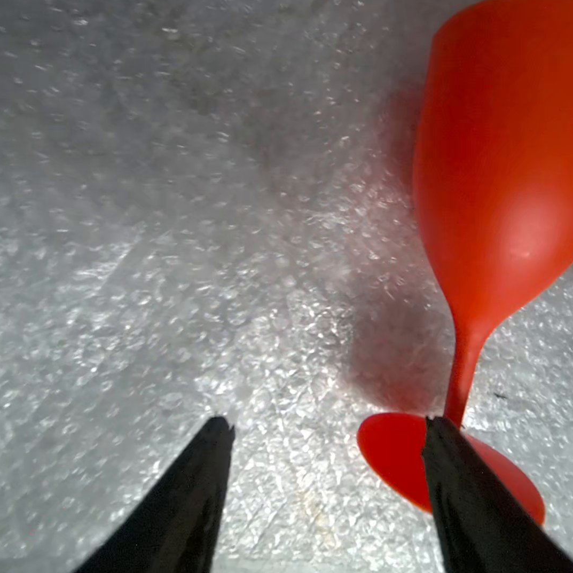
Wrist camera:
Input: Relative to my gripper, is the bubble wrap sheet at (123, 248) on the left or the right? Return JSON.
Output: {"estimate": "left"}
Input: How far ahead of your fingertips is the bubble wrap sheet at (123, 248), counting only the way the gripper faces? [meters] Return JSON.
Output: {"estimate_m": 0.080}
